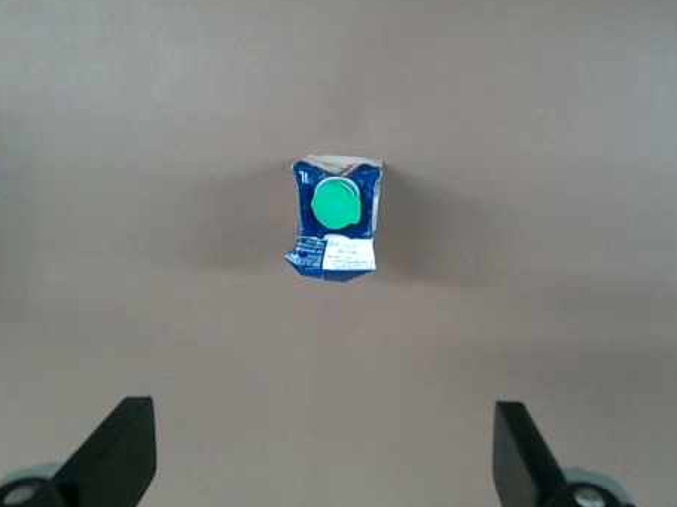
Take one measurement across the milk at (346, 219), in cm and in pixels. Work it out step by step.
Actual size ≈ 5.1 cm
Edges: (299, 216), (375, 221)
Size in the image = √((375 - 299)² + (221 - 216)²) = 76 px
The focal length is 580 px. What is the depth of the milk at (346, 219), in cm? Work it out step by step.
Distance = focal length × actual size / size in the image = 580 × 5.1 / 76 = 38.9 cm
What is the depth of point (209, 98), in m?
0.570
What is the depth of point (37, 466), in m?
0.616
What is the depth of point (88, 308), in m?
0.595
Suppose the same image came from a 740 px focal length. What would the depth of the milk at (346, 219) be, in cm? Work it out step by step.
Distance = focal length × actual size / size in the image = 740 × 5.1 / 76 = 49.7 cm
